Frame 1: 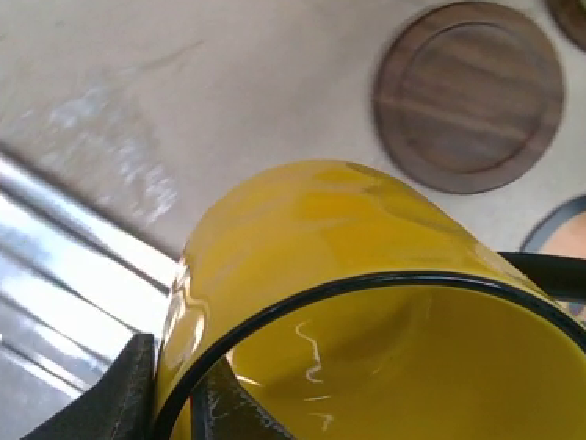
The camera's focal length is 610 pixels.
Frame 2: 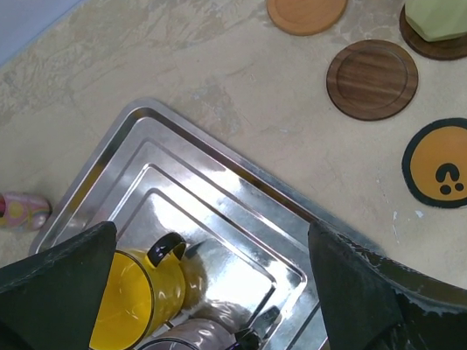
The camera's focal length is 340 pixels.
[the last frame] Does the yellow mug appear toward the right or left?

left

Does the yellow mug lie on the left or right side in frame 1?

right

